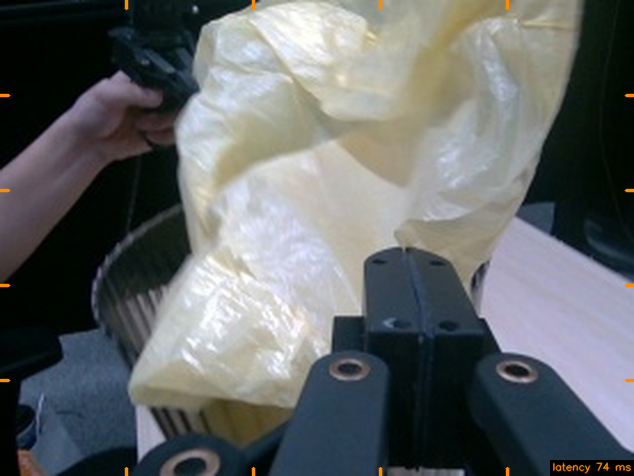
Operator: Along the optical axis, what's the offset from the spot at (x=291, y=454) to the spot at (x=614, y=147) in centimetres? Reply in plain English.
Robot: From the camera, the spot at (x=614, y=147) is more distant than the spot at (x=291, y=454) by 156.2 centimetres.
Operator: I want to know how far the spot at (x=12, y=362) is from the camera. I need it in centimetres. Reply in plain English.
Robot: The camera is separated from the spot at (x=12, y=362) by 55.6 centimetres.
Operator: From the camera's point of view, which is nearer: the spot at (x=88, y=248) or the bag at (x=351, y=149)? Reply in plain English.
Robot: Out of the spot at (x=88, y=248) and the bag at (x=351, y=149), closest to the camera is the bag at (x=351, y=149).
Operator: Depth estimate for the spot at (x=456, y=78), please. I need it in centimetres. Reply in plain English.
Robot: Looking through the camera, the spot at (x=456, y=78) is about 18.0 centimetres away.
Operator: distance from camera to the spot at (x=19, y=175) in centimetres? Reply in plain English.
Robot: The z-distance from the camera to the spot at (x=19, y=175) is 50.9 centimetres.
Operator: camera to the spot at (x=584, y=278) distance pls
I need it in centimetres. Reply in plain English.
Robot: Relative to the camera, the spot at (x=584, y=278) sits at a depth of 62.3 centimetres.
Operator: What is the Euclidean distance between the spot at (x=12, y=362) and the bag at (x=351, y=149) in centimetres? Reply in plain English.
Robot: The bag at (x=351, y=149) lies at a distance from the spot at (x=12, y=362) of about 52.6 centimetres.
